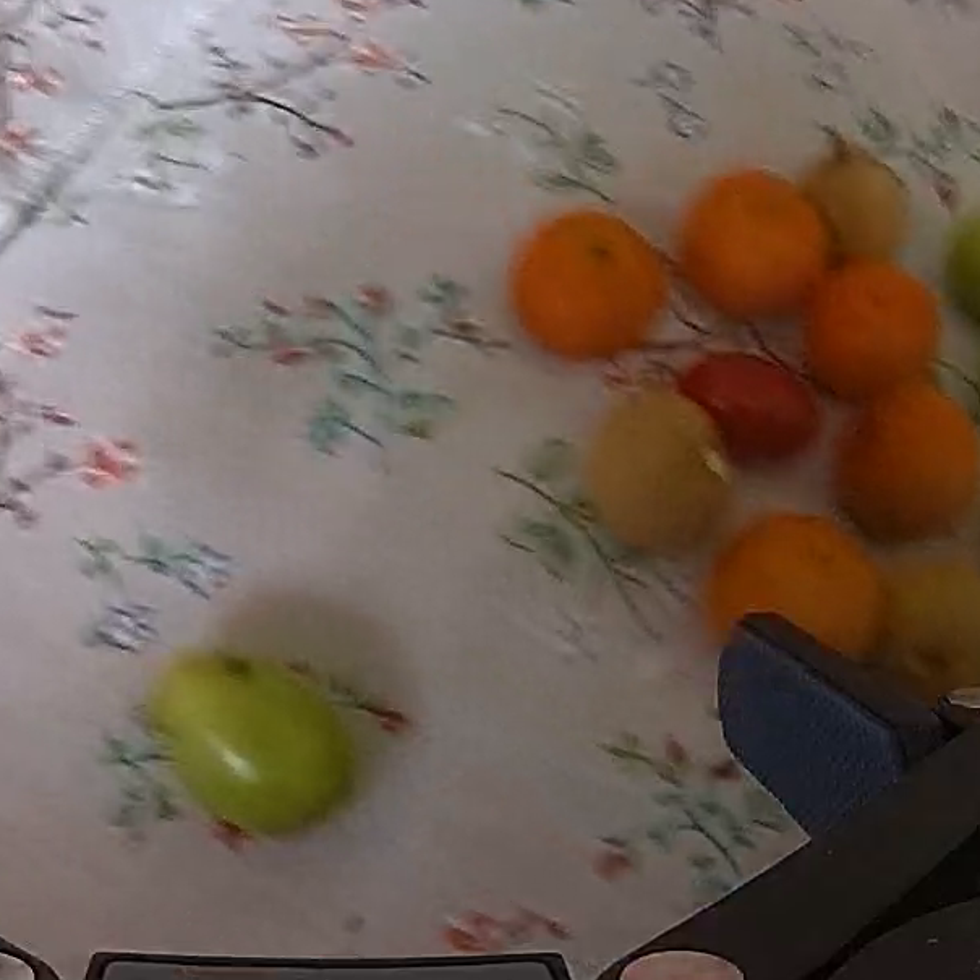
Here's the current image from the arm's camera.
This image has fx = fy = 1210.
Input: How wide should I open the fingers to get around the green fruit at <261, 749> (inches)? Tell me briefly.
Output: Side to side, the width of the green fruit at <261, 749> is about 1.1in.
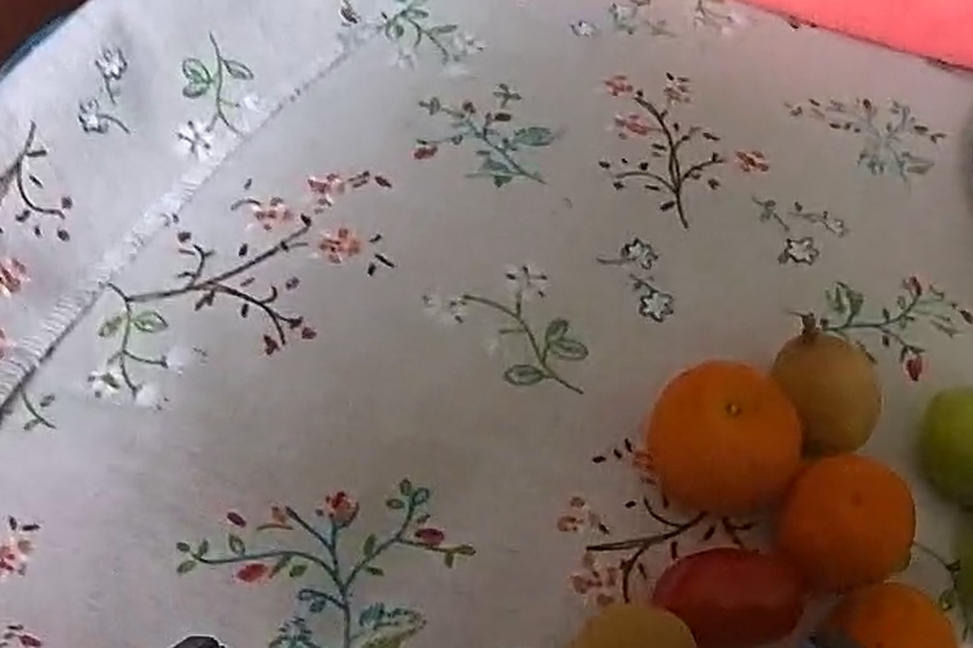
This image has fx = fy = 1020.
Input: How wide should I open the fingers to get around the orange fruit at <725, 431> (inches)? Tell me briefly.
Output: Side to side, the width of the orange fruit at <725, 431> is about 1.3in.
